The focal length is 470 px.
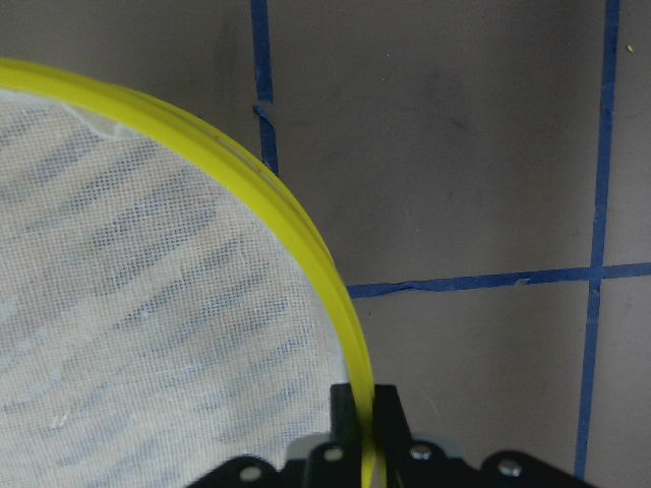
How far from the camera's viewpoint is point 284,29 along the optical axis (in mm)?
295

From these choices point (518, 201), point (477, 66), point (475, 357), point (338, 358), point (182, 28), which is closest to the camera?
point (338, 358)

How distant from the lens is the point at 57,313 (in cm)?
15.8

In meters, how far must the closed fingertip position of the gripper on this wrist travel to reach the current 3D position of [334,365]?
0.019

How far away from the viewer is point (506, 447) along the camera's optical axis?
388 millimetres

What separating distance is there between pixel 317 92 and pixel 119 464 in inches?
9.20

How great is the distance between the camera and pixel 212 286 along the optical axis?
15.9 centimetres

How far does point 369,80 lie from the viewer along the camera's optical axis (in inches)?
12.08

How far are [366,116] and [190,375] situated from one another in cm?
20.9

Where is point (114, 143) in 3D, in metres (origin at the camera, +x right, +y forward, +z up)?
(-0.063, 0.140, 0.030)

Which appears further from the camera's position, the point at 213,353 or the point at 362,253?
the point at 362,253

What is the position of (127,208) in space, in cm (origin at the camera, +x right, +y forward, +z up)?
(-6.3, 14.9, 1.1)

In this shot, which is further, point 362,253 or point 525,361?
point 525,361

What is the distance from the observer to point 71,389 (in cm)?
16.5

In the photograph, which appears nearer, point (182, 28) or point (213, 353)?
point (213, 353)

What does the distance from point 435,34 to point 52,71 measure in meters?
0.251

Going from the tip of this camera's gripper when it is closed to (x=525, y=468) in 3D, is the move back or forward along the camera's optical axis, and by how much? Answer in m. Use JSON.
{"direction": "back", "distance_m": 0.056}

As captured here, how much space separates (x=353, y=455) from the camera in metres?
0.114

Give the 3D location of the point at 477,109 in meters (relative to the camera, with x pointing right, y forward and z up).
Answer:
(0.101, 0.318, 0.091)

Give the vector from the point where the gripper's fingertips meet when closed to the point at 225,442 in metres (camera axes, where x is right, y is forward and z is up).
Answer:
(-0.049, 0.011, -0.015)

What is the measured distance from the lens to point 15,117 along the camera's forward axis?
0.445 feet

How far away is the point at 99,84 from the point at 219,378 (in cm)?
10.2

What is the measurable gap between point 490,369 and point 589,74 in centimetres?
22.1

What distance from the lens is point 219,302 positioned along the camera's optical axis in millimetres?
161

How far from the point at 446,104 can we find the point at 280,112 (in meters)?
0.110

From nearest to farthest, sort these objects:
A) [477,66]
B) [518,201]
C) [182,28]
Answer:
[182,28], [477,66], [518,201]

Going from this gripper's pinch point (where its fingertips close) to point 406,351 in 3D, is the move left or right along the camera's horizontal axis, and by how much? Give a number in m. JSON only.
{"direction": "right", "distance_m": 0.047}
